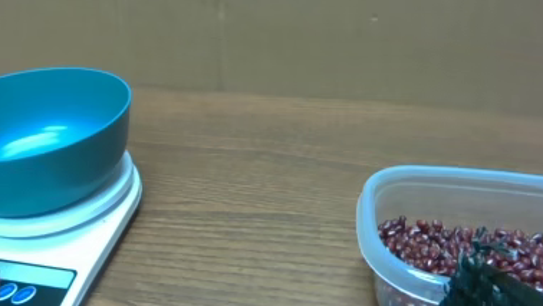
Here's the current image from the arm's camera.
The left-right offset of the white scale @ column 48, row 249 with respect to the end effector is 0.130 meters left.
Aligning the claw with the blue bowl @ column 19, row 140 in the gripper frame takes 0.196 meters left and 0.139 meters down.
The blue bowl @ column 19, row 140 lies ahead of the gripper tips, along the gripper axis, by 0.315 meters.
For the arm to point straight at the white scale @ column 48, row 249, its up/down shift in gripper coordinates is 0.163 meters down.
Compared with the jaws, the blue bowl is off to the left.
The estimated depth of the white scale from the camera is 0.339 meters.
